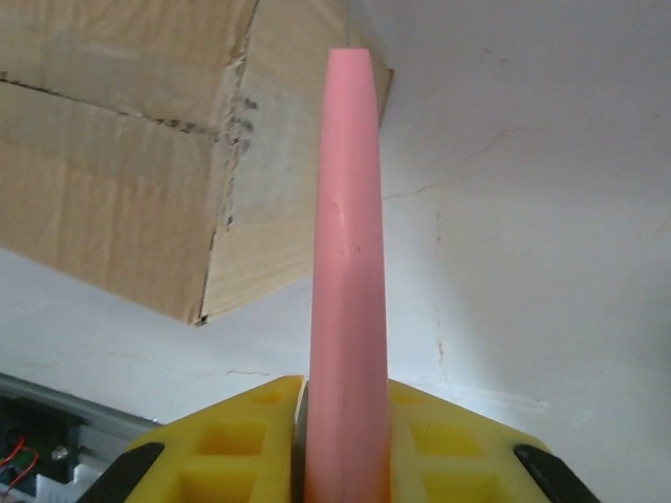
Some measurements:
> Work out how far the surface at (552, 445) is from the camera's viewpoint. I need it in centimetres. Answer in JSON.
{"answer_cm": 25.8}
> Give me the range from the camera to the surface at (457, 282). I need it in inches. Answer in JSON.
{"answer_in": 10.5}
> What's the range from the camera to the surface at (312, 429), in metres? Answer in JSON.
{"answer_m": 0.061}
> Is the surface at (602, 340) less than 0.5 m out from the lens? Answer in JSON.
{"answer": true}
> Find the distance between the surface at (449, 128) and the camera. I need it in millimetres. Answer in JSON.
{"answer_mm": 259}
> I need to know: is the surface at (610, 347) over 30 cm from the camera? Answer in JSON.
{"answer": false}
